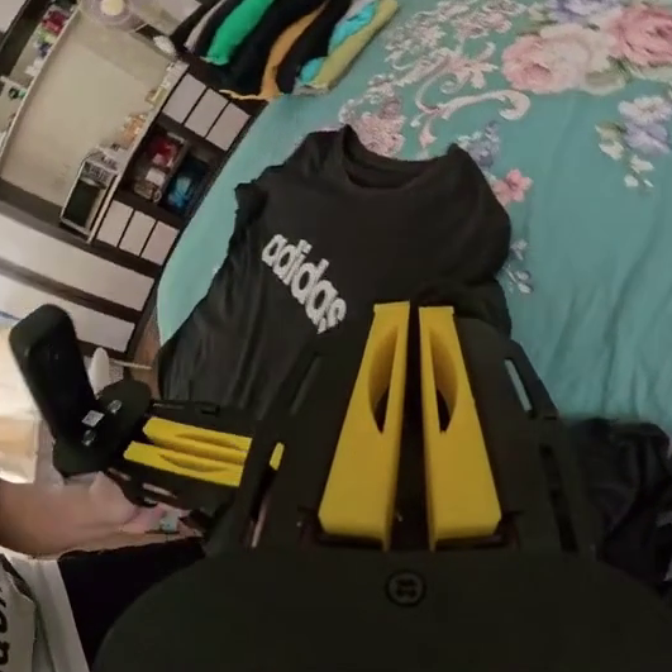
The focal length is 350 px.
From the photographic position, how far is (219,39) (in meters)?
0.533

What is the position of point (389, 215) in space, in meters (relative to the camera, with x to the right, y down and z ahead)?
(0.066, -0.156, 0.438)

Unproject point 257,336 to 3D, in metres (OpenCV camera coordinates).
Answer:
(-0.131, 0.001, 0.587)

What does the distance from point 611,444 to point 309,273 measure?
0.443 m

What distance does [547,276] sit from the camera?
283 mm

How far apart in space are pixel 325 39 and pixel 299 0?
0.410 ft

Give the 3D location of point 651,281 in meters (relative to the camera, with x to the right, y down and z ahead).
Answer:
(0.254, -0.041, 0.210)

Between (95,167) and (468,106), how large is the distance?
3538mm

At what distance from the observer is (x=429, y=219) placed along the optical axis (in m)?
0.389

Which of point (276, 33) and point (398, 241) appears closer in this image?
point (398, 241)

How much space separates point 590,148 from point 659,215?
10.7 centimetres

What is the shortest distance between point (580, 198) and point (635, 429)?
8.64 inches

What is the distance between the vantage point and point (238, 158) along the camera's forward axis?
1008 mm

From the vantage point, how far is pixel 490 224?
33.0 centimetres

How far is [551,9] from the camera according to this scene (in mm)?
320

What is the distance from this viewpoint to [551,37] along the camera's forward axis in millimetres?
315

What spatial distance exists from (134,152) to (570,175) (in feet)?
11.486

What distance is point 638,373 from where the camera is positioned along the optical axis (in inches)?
8.22

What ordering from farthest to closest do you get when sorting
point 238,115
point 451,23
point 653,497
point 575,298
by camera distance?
point 238,115
point 451,23
point 575,298
point 653,497

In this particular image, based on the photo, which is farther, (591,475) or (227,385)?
(227,385)

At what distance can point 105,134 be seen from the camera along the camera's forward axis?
2.705m

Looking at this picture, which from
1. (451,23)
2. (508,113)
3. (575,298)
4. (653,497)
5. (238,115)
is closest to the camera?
(653,497)

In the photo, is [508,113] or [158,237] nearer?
[508,113]
